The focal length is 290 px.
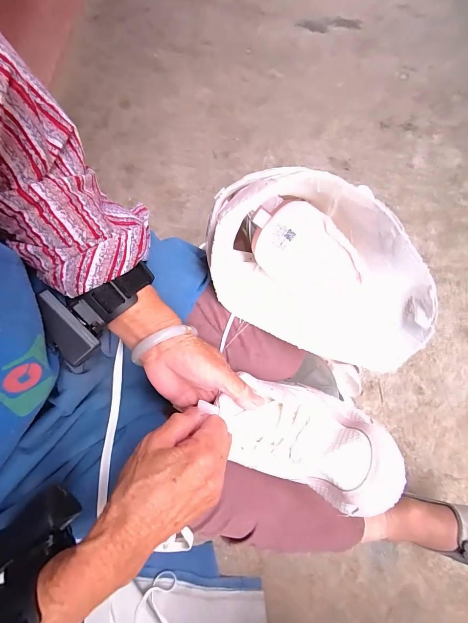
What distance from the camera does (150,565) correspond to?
1.872 feet

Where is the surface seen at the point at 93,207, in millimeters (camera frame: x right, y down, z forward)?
(-123, -92, 258)

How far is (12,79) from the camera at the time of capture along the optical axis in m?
0.171

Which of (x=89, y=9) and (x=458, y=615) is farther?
(x=89, y=9)

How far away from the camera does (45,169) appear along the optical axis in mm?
223

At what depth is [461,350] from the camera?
680 mm

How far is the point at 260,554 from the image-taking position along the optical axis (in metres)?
0.590

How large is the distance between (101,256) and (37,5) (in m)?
1.467

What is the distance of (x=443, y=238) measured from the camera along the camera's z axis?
0.761 m

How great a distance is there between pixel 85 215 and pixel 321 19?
4.188 feet

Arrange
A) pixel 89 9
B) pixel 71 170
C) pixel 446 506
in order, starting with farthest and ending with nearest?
pixel 89 9
pixel 446 506
pixel 71 170

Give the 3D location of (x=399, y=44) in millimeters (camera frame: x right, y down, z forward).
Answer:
(538, -871, 955)

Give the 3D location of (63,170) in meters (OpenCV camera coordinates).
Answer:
(-0.143, -0.118, 0.246)

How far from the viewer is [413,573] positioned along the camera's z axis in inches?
21.99

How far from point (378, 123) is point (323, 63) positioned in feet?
1.104

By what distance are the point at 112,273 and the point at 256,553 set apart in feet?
2.098

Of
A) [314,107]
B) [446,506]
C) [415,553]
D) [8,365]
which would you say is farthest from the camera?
[314,107]

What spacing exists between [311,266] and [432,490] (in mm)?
599

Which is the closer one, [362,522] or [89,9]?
[362,522]

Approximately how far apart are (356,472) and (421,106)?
1.096 m

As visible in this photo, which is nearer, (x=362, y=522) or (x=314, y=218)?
(x=314, y=218)

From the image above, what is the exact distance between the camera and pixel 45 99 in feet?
0.705

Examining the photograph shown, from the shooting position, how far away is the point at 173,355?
27.1 cm
